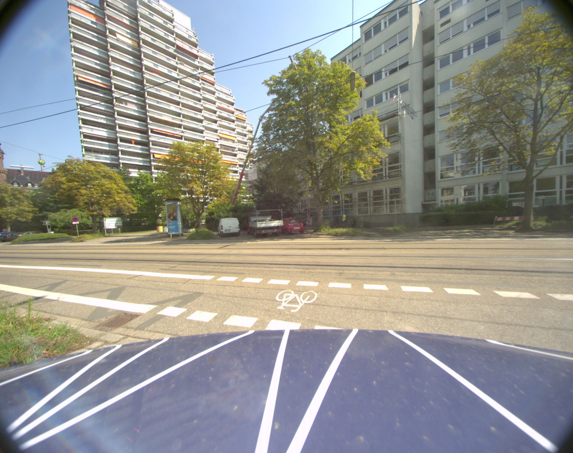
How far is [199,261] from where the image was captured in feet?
26.7

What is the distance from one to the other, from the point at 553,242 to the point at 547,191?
1937cm

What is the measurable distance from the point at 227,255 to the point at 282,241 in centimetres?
539

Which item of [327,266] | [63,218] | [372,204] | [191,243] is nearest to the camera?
[327,266]

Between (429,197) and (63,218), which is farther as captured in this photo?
(63,218)

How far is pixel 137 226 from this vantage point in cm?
3891

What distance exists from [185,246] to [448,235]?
16.4 m

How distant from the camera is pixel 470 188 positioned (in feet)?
86.9

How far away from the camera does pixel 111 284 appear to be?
230 inches

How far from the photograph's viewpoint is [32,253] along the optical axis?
14199 millimetres

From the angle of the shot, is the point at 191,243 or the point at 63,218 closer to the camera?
the point at 191,243

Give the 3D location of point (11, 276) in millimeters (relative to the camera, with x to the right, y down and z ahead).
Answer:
(-10263, 1774, 7481)

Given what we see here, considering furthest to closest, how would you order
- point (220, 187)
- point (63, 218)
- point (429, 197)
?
point (63, 218)
point (429, 197)
point (220, 187)

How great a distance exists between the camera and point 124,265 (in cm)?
832

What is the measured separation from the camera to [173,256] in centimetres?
990

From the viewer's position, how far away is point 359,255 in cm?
714

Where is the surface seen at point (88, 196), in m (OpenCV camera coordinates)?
(-28.61, -4.62, 28.99)

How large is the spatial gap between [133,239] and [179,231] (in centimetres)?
553

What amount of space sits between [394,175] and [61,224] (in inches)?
2186

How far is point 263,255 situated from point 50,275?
25.3 ft

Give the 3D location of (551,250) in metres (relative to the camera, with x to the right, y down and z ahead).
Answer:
(8.57, 0.72, 6.55)

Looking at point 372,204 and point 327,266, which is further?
point 372,204

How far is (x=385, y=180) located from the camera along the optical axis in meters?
22.1
